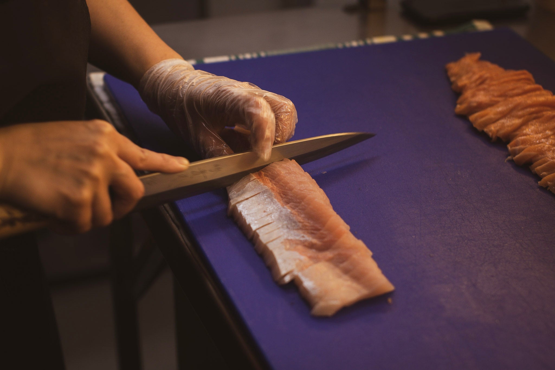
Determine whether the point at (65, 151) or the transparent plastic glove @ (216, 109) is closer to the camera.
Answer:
point at (65, 151)
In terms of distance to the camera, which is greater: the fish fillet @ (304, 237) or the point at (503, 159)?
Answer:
point at (503, 159)
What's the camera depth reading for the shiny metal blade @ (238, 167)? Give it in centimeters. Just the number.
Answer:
53.6
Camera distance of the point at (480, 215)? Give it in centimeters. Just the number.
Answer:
56.1
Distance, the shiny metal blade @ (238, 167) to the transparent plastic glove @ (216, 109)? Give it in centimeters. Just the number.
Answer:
7.3
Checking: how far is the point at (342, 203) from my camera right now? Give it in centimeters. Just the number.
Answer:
56.6
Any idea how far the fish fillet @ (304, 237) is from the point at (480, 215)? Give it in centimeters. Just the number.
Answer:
18.8
